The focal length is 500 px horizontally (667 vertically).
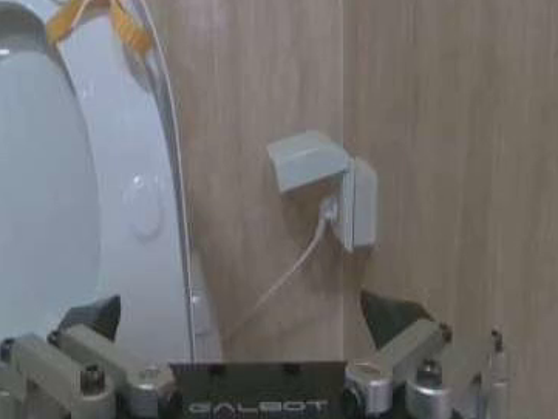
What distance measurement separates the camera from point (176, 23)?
31.57 inches

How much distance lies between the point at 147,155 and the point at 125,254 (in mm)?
78

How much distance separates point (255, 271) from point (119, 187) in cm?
42.6

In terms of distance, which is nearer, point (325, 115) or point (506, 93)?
point (506, 93)

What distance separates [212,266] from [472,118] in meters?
0.50

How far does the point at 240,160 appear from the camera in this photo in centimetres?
85.9

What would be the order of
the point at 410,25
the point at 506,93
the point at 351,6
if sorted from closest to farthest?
1. the point at 506,93
2. the point at 410,25
3. the point at 351,6

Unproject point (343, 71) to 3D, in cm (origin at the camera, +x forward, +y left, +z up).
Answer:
(85.3, -10.8, 17.8)

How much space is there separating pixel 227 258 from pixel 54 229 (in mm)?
374

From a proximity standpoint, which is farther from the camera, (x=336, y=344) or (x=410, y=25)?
(x=336, y=344)

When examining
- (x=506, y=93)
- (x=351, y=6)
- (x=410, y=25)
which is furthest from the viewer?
(x=351, y=6)

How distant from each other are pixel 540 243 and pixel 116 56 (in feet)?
1.36

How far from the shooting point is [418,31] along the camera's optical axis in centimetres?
59.9

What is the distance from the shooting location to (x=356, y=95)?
2.630 ft

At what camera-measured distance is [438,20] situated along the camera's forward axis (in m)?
0.56

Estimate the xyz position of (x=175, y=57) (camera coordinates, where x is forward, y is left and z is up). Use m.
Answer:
(0.810, 0.174, 0.192)

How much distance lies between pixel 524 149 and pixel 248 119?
49.5 cm

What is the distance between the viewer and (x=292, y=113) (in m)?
0.86

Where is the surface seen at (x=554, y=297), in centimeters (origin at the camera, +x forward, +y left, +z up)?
(41.6, -21.2, -5.0)

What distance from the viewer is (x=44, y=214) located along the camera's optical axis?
542 mm

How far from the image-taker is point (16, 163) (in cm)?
53.5

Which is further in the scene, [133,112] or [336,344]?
[336,344]

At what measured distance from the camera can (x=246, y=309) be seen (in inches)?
35.14
